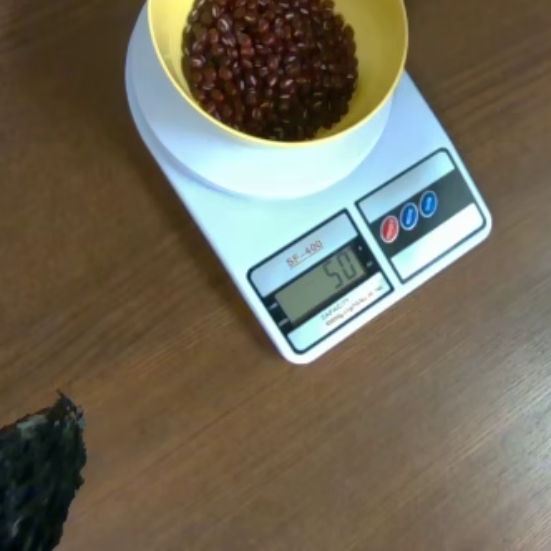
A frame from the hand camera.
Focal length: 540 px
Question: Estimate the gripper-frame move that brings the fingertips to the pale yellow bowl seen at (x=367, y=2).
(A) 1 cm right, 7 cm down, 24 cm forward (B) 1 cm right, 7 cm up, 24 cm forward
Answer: B

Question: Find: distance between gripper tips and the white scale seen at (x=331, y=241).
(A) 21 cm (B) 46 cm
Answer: A

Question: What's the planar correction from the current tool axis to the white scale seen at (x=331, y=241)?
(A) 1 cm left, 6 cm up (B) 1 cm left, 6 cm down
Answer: B

